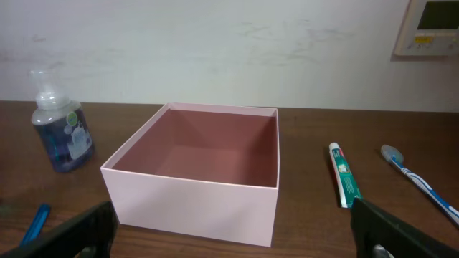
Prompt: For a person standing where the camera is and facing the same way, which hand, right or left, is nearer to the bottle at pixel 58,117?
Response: Left.

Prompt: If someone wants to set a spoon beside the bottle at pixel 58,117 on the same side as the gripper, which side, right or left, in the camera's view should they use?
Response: Right.

